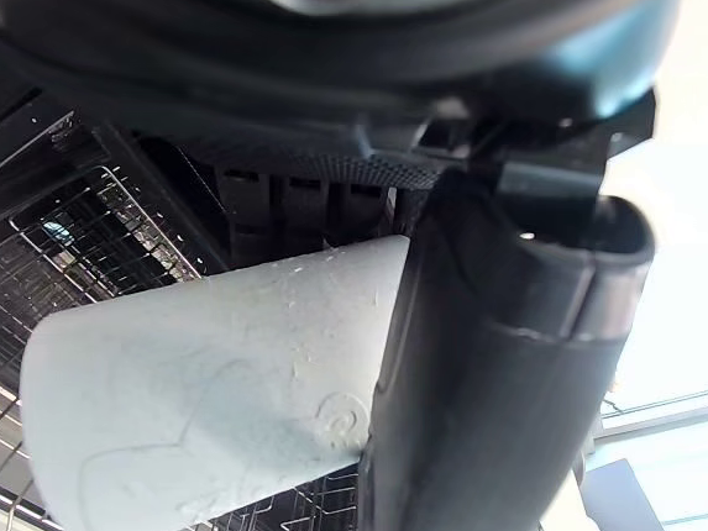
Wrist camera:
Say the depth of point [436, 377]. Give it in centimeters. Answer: 6.0
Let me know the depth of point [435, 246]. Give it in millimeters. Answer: 60
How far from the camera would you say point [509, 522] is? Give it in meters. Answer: 0.063
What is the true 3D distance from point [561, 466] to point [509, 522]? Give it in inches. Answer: 0.6
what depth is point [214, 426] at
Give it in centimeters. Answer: 8.7
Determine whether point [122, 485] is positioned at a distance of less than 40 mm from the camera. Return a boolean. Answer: false
